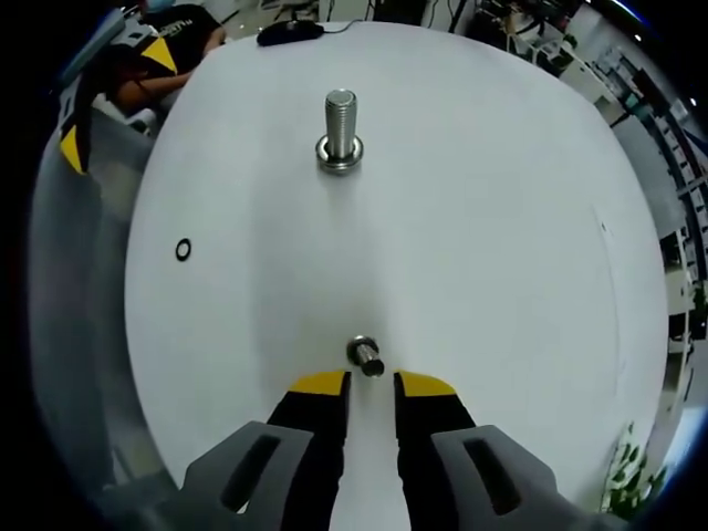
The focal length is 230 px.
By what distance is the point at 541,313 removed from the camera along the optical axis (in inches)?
6.44

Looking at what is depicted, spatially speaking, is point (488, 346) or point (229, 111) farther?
point (229, 111)

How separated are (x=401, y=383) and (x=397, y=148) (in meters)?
0.180

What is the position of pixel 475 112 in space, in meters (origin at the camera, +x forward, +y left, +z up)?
(0.208, -0.133, 0.187)

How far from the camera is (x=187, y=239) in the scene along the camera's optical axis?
0.503 ft

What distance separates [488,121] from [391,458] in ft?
1.145

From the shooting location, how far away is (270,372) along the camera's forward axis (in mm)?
140

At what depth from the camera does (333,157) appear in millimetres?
159

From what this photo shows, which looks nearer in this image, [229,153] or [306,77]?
[229,153]

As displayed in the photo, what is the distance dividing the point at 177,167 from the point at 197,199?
0.063m

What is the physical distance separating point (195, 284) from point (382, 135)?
0.201 metres

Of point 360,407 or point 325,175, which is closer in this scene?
point 360,407

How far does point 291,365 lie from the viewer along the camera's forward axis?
14.2 centimetres

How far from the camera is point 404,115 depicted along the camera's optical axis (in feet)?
0.637

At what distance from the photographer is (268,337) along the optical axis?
145mm

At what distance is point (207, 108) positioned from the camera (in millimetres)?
185

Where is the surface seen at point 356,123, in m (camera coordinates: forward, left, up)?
(0.187, 0.006, 0.136)

